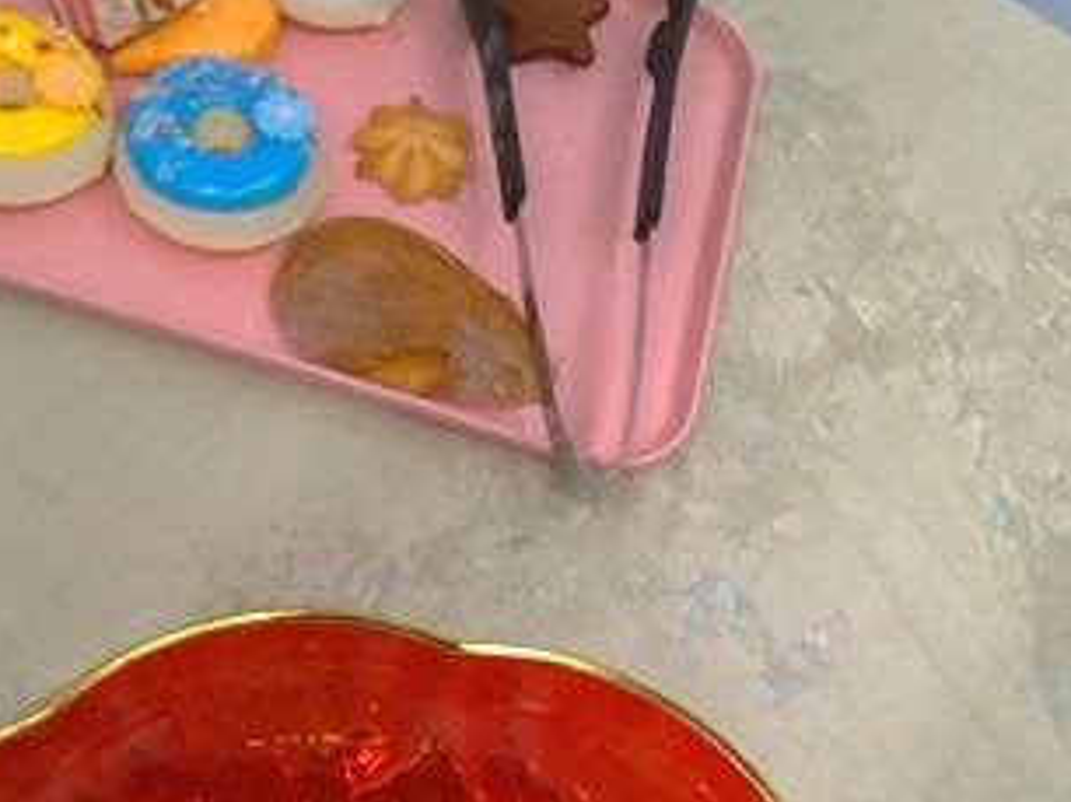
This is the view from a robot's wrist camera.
In this wrist-camera shot, is the blue doughnut located at column 201, row 180 to the right or the left of the yellow doughnut located at column 5, row 120?

right

As seen in the frame, should the yellow doughnut located at column 5, row 120 be carried up or down to reach the pink tray located at column 64, row 250?

down

Is the blue doughnut located at column 201, row 180 narrow enough for a parallel gripper with a 10 centimetres stroke?

yep

